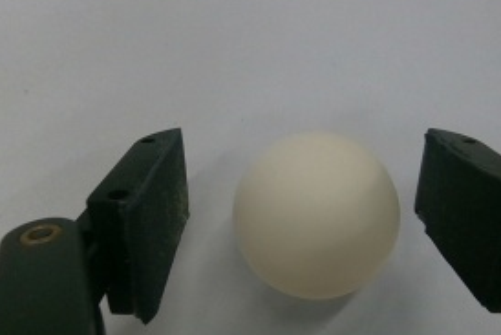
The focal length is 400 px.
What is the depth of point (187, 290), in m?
0.106
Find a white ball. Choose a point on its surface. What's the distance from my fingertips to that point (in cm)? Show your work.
Where the fingertips would meet: pixel (295, 175), depth ≈ 10.8 cm
White ball: pixel (317, 200), depth ≈ 8.0 cm
Forward = object depth - fingertip depth = 8.0 - 10.8 = -2.8 cm
Right of the fingertips ≈ 0.3 cm
Down from the fingertips ≈ 0.6 cm
Distance = sqrt(forward^2 + right^2 + down^2) = sqrt((-2.8)^2 + 0.3^2 + 0.6^2) = 2.9 cm
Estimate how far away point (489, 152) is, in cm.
8.4
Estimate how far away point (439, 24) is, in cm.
14.2
